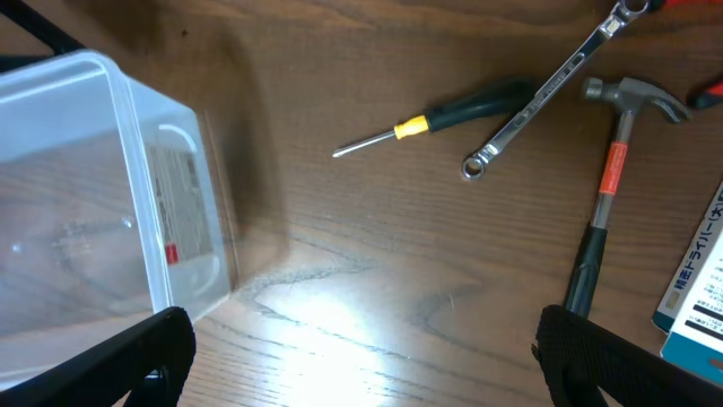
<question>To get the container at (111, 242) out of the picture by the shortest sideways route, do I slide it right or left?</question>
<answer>Left</answer>
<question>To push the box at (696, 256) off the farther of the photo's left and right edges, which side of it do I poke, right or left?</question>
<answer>Right</answer>
